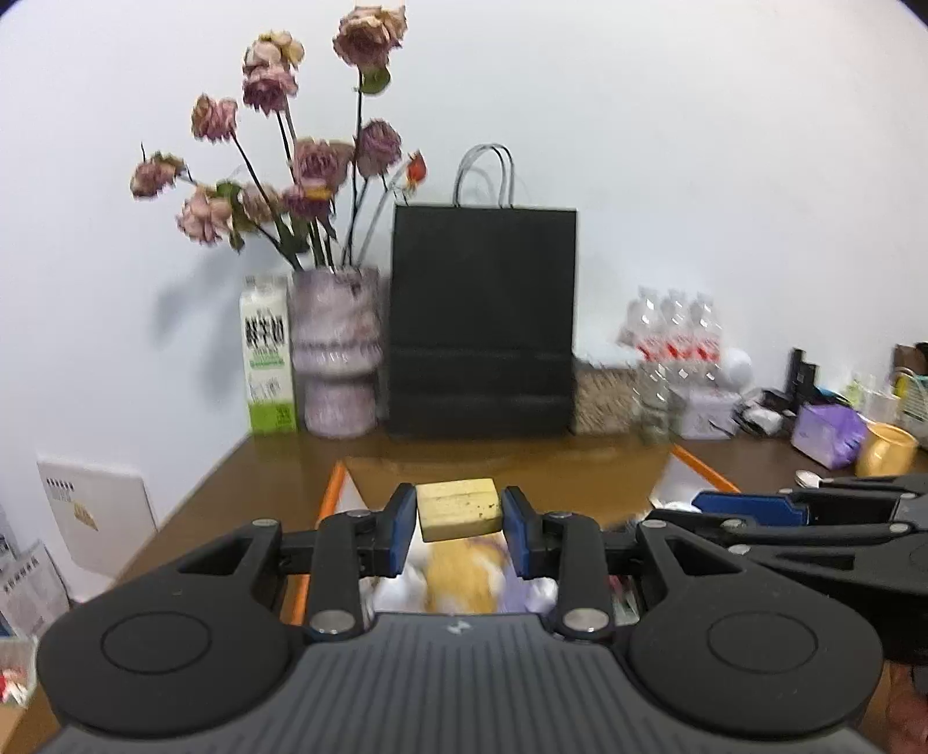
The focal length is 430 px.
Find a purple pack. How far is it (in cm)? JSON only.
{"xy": [827, 427], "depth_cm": 47.1}
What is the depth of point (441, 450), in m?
0.575
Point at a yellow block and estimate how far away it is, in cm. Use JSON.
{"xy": [460, 509], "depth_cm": 13.9}
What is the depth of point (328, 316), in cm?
54.5
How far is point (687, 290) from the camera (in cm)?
68.0
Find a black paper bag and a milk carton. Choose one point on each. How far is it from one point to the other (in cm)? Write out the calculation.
Black paper bag: pixel (482, 319), depth ~ 57.1 cm
Milk carton: pixel (265, 363), depth ~ 58.2 cm
Difference across the image ~ 31.5 cm
Depth difference = 58.2 - 57.1 = 1.1 cm
Distance = sqrt(difference across the image**2 + depth difference**2) = sqrt(31.5**2 + 1.1**2) = 31.5 cm
